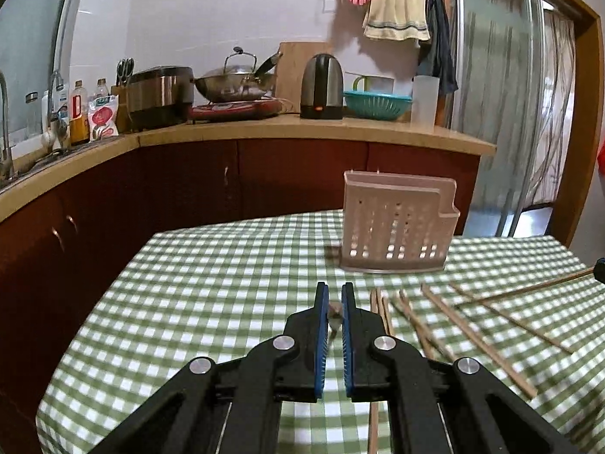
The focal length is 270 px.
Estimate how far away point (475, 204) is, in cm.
169.0
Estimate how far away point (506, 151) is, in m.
1.514
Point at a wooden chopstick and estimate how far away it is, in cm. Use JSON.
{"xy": [454, 316], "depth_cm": 33.1}
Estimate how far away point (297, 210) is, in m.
0.791
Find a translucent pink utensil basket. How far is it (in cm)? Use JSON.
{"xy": [399, 220], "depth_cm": 38.0}
